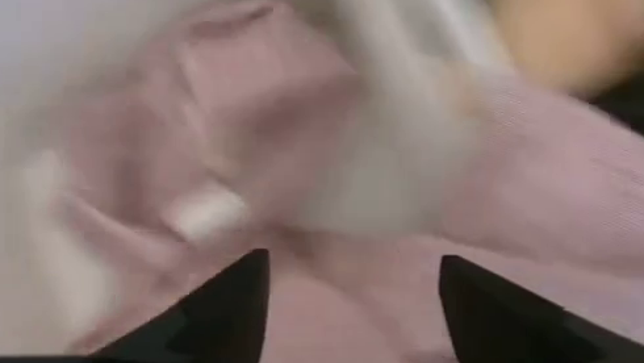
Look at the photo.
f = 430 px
[request] closer to camera: the surface at (154,336) or the surface at (609,48)? Tell me briefly.
[reply] Going with the surface at (154,336).
[request] Next: depth of the surface at (606,87) minus depth of the surface at (216,343). Round it. Tell me briefly.
[reply] By about 12 inches.
[request] How far off is the surface at (16,296) from whoever took this picture? Round it. Tell me briefly.
[reply] The depth is 15 inches.
[request] Using depth, how far is the surface at (502,16) from the surface at (154,336)? Round it. Tell me briefly.
[reply] I'd say 17 inches.
